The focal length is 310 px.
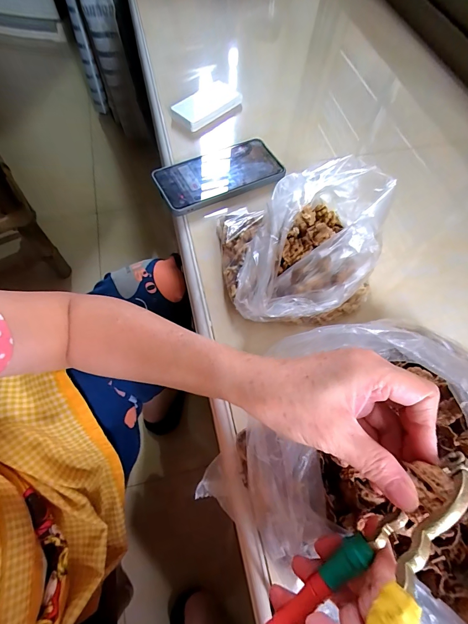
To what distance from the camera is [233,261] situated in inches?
12.98

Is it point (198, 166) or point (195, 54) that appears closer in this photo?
point (198, 166)

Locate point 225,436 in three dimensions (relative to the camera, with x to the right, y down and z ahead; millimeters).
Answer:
(-7, 108, 269)

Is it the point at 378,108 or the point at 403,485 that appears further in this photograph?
the point at 378,108

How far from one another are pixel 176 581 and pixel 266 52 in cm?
148.9

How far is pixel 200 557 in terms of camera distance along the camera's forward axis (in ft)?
2.08

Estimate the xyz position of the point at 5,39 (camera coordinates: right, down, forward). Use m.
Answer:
(-0.855, -1.020, 1.163)

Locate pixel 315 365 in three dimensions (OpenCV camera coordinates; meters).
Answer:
(0.050, 0.034, 0.193)

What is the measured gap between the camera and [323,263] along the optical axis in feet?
0.97

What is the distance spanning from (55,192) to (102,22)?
0.68 m

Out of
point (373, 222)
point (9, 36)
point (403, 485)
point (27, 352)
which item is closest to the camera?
point (403, 485)

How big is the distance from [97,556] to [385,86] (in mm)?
1146

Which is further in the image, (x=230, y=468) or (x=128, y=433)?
(x=128, y=433)

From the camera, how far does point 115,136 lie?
3.524 feet

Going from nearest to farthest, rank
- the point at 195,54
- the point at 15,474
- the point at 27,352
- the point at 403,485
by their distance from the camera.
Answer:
the point at 403,485 < the point at 27,352 < the point at 15,474 < the point at 195,54

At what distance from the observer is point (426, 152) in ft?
1.48

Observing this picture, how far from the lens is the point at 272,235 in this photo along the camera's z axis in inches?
10.94

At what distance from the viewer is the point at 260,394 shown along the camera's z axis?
193 mm

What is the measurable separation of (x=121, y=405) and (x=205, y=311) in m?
0.19

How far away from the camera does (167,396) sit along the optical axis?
0.70 metres

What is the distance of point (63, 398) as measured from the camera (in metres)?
0.35

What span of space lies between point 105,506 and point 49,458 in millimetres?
121

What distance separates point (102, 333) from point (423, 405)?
0.824ft
